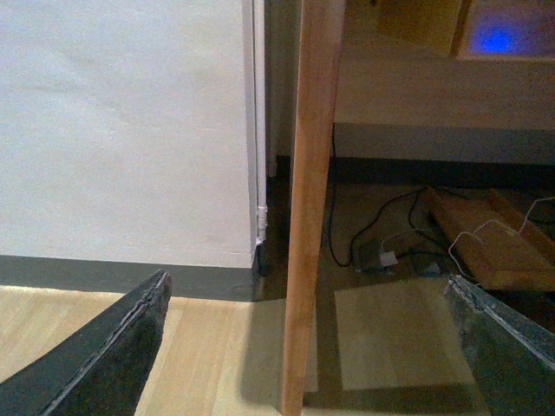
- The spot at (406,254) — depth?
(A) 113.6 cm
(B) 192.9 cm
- A
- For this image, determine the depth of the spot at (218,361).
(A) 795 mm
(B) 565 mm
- A
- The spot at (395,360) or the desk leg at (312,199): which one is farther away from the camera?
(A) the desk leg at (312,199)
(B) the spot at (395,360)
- B
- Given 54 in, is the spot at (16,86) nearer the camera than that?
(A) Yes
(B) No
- A
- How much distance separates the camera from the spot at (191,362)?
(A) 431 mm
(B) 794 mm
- B
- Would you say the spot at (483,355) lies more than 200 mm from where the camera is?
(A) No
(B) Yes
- A
